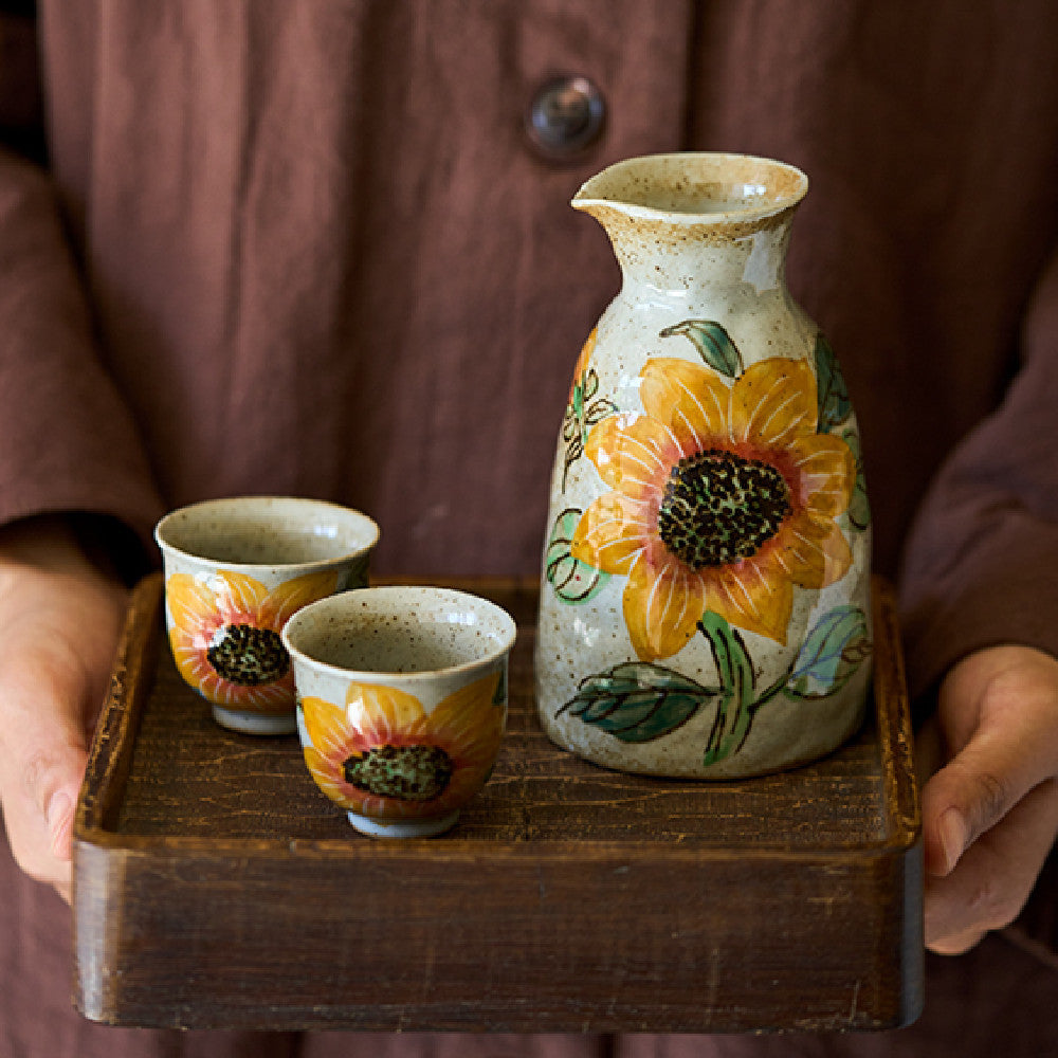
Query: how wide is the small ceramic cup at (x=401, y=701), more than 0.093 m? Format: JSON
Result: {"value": false}
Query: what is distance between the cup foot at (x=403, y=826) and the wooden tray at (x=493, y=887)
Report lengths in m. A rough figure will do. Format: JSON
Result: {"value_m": 0.04}
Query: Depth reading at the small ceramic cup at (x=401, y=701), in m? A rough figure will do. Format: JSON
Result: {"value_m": 0.49}
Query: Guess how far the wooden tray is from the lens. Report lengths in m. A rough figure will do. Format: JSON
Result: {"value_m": 0.47}
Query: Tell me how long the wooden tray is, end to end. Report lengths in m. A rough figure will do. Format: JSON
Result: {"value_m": 0.20}
